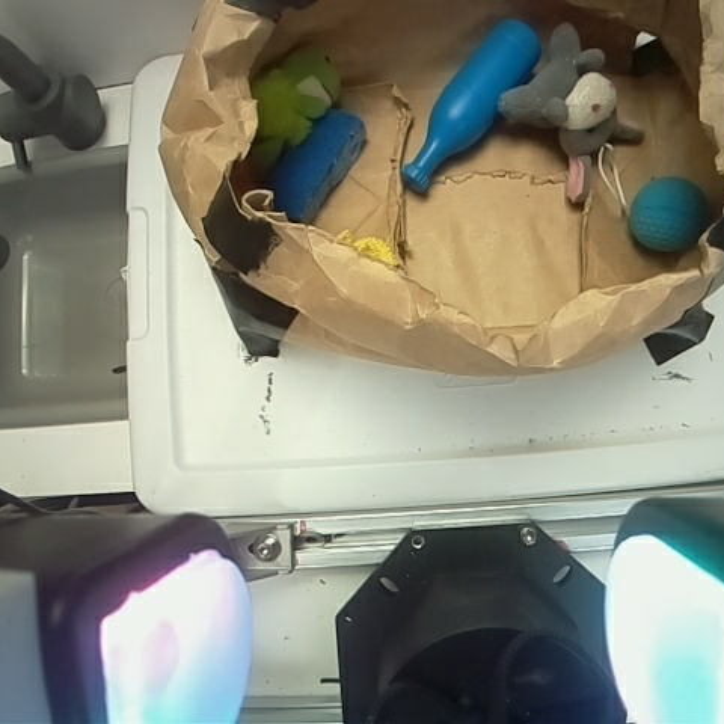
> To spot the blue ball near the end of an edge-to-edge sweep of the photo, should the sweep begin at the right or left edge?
Left.
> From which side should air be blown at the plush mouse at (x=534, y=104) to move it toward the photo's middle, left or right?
Right.
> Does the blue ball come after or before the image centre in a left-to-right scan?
After.
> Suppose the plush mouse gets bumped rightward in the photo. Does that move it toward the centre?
No.
